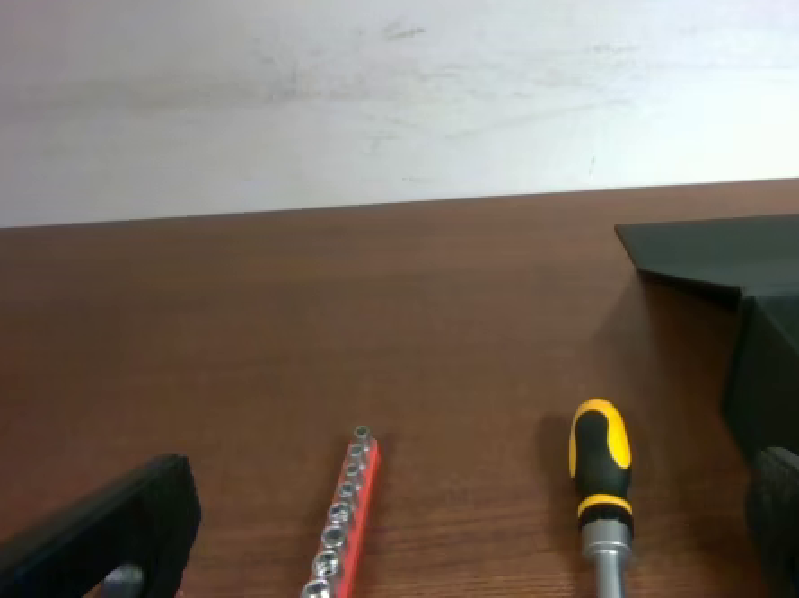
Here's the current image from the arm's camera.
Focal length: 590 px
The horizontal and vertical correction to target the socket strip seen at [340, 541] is 59 millimeters to the left and 144 millimeters down.
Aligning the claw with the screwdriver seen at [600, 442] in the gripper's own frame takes 62 millimeters to the right and 128 millimeters down.
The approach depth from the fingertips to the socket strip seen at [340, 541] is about 107 millimeters.
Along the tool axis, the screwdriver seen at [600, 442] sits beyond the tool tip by 151 millimeters.
